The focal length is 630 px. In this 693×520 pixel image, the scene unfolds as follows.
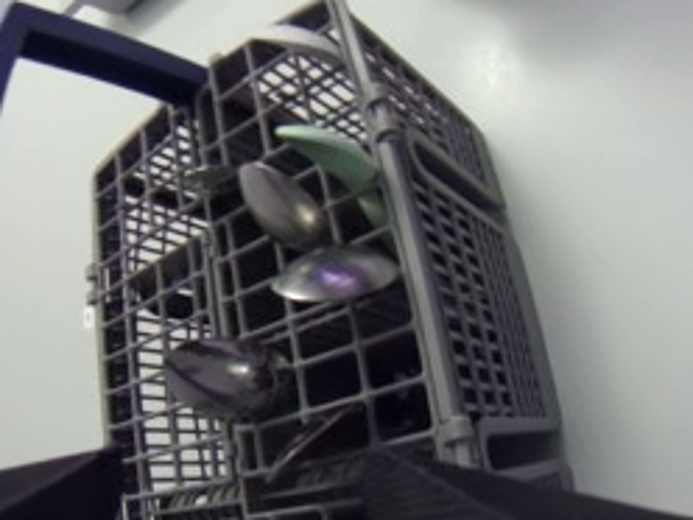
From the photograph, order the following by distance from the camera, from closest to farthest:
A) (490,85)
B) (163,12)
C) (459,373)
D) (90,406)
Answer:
(459,373) → (490,85) → (90,406) → (163,12)

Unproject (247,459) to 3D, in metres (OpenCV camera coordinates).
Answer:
(-0.030, 0.062, 0.187)

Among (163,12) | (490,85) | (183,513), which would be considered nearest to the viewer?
(183,513)

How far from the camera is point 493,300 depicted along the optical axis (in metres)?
0.224

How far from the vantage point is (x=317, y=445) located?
7.17 inches

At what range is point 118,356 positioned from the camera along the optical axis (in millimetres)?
241

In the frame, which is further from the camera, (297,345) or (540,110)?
(540,110)

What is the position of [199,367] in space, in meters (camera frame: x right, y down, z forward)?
(-0.043, 0.032, 0.181)

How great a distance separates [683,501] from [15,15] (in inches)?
11.75

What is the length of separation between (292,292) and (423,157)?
0.086 meters

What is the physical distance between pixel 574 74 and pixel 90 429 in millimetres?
401

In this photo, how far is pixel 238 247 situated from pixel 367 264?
6.2cm

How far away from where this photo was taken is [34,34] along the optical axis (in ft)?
0.595

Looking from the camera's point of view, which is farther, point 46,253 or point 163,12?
point 46,253

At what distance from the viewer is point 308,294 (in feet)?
0.541

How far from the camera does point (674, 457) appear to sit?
220mm

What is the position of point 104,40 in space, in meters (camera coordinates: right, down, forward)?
(-0.083, -0.080, 0.204)

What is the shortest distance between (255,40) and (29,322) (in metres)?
0.417

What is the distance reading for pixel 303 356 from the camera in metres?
0.190

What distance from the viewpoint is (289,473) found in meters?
0.183

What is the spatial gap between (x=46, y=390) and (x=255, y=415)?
377 millimetres

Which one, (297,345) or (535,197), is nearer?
(297,345)

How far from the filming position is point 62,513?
0.074 m
